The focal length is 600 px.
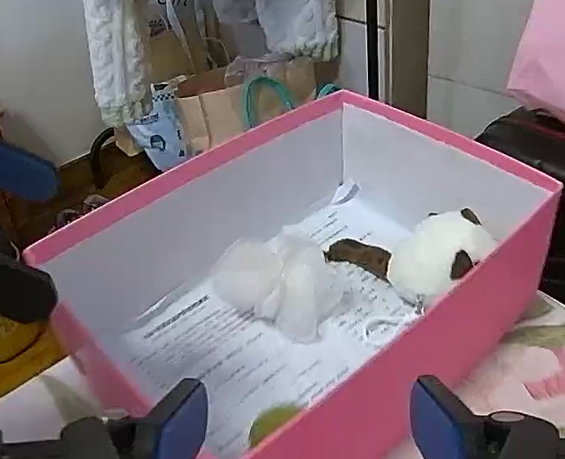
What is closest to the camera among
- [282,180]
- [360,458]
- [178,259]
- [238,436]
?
[360,458]

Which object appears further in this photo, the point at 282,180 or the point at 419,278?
the point at 282,180

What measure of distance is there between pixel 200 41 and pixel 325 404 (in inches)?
63.64

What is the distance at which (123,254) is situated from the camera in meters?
0.403

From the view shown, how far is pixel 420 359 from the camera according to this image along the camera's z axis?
0.310 metres

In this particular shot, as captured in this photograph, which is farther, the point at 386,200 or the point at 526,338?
the point at 386,200

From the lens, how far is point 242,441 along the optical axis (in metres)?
0.359

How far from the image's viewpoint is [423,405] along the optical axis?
0.406 feet

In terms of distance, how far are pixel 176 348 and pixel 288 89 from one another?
3.395 ft

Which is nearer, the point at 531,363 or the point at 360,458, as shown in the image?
the point at 360,458

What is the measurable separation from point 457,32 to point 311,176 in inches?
28.68

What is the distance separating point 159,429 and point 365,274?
37.6cm

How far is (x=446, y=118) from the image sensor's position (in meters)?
1.199

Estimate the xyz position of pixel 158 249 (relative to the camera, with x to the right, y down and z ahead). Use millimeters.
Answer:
(-88, 14, 425)

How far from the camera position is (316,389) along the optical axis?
0.388m

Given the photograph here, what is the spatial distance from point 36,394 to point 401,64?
1173 mm

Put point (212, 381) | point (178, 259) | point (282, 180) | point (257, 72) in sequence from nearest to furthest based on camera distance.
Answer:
point (212, 381) → point (178, 259) → point (282, 180) → point (257, 72)

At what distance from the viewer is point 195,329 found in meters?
0.435

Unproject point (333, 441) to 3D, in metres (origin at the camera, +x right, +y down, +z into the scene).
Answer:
(0.024, 0.102, 0.280)

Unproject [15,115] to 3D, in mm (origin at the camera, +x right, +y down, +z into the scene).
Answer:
(-770, -332, 1616)

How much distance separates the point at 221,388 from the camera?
1.292ft

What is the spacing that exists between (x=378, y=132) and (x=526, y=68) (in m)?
0.530

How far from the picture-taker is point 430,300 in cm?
39.8
